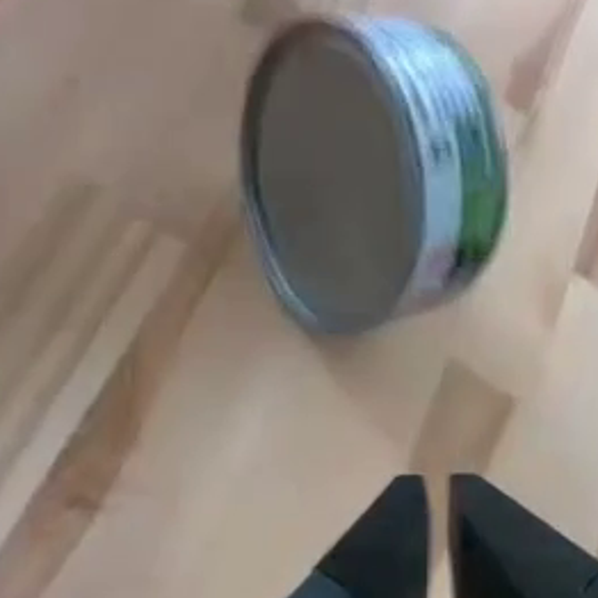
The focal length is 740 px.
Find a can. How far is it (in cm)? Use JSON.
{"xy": [375, 167], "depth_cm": 18.5}
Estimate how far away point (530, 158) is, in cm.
31.5
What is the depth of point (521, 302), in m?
0.29
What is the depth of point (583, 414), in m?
0.29
